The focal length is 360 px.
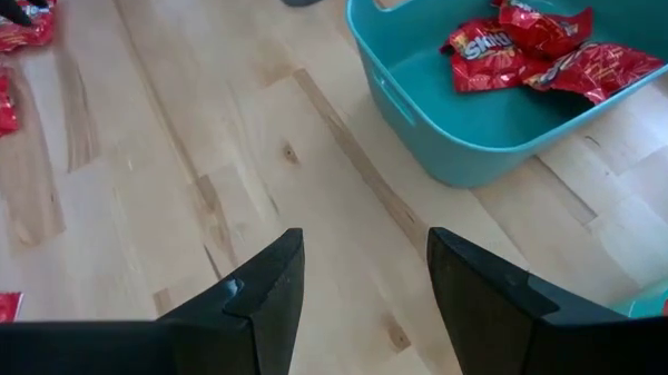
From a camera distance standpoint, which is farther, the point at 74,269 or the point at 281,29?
the point at 281,29

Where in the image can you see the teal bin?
(488, 144)

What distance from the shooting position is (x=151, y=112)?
1.003 ft

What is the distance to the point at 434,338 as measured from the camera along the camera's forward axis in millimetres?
211

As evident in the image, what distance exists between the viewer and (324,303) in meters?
0.227

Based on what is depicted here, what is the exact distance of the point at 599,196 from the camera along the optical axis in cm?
23.1

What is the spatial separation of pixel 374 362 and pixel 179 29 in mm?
331

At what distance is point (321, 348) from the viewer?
217 millimetres

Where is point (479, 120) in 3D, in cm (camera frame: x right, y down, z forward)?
(10.6, -4.9, 25.9)

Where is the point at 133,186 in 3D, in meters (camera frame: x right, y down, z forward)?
(-0.154, -0.001, 0.279)

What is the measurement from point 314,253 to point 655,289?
0.670 feet

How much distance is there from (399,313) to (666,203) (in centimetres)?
18.5

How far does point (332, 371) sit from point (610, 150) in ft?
0.770

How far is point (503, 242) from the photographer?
0.228 meters

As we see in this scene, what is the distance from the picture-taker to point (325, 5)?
331mm

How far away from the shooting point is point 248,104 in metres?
0.297

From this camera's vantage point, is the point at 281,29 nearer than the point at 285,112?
No

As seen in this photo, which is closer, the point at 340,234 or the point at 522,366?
the point at 522,366
